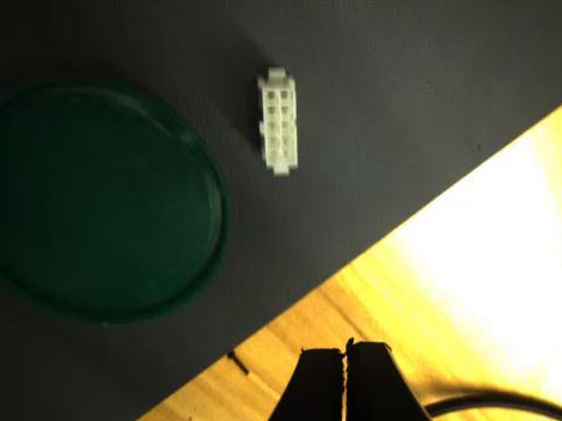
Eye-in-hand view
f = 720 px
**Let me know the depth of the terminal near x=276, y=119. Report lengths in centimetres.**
20.8 cm.

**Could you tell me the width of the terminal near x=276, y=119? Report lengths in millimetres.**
10 mm.

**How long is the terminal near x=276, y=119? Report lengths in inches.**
1.2 in.

